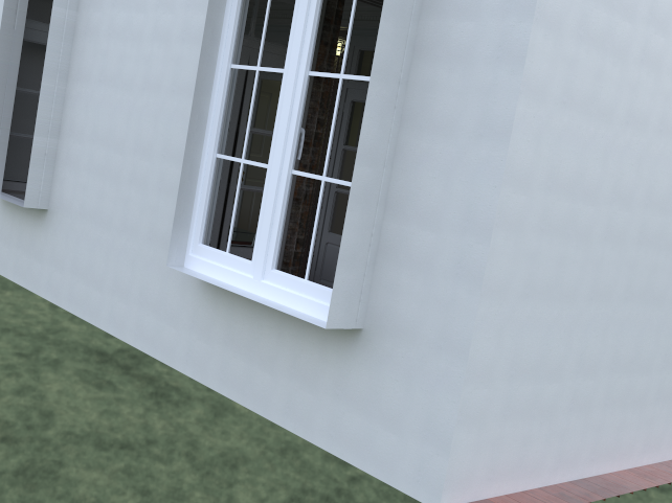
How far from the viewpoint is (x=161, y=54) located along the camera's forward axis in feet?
20.9

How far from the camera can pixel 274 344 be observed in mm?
5310

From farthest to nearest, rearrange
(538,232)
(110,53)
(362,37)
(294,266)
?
(362,37), (294,266), (110,53), (538,232)

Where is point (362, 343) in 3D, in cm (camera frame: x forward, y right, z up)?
(479, 14, -48)

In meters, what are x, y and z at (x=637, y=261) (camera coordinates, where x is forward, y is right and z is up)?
(5.13, 1.68, -0.06)

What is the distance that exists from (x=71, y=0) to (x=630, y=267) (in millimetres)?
4760

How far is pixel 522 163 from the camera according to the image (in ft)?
14.0

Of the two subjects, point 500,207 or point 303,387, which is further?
point 303,387

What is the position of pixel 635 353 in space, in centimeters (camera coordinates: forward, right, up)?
(532, 172, -59)

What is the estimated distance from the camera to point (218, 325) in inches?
225

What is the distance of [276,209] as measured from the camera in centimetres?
517

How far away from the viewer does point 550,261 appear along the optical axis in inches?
180

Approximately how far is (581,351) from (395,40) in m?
1.91

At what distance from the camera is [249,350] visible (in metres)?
5.48

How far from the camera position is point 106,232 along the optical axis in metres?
6.79

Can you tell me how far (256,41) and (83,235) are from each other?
1972 mm

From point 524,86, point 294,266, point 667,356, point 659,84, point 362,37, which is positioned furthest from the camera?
point 362,37

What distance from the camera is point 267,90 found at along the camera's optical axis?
689 centimetres

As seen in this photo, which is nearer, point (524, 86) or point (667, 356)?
point (524, 86)

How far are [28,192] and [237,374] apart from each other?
285cm

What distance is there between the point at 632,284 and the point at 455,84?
1632mm

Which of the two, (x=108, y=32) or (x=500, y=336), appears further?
(x=108, y=32)

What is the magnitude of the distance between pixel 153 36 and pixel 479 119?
9.97ft
